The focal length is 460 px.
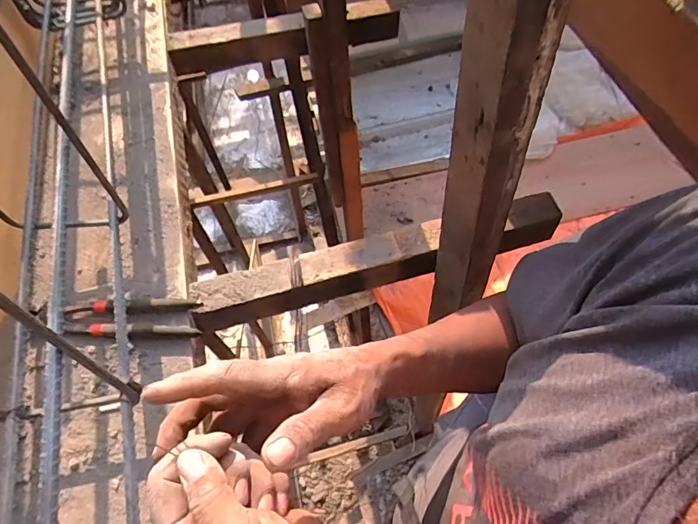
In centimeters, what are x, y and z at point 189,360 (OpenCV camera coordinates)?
(-19.2, 11.8, 55.5)

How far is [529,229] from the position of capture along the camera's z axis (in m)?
0.647

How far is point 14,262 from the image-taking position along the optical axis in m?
0.575

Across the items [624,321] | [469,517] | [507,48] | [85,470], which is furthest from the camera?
[85,470]

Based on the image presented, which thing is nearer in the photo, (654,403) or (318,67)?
(654,403)

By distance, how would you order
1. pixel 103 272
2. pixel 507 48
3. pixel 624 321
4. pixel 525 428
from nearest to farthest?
pixel 624 321, pixel 525 428, pixel 507 48, pixel 103 272

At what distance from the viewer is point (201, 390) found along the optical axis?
283mm

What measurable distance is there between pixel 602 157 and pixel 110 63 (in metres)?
1.791

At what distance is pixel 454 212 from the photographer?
0.502 metres

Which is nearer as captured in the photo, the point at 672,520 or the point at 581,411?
the point at 672,520

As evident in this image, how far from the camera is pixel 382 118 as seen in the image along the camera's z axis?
215.5cm

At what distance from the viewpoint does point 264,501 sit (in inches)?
11.14

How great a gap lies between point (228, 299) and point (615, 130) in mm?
1900

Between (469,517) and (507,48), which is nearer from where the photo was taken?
(507,48)

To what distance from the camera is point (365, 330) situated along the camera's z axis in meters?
2.649

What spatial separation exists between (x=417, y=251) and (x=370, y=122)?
164.9 centimetres

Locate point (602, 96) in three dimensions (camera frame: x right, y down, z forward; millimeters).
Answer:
(1048, -685, 1907)

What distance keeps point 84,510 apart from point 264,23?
2.659 feet

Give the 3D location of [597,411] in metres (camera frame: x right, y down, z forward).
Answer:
(0.133, 0.080, 0.246)

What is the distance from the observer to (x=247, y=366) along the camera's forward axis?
11.72 inches

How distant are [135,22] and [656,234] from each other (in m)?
0.969

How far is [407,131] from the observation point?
2.120 meters

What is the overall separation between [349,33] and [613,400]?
836mm
